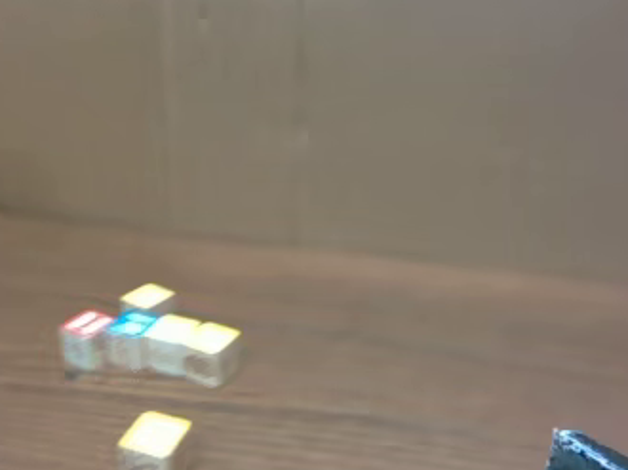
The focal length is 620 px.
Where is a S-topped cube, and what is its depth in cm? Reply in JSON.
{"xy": [153, 299], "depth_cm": 48.8}
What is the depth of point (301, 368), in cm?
45.3
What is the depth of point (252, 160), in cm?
63.5
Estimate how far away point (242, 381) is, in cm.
43.9
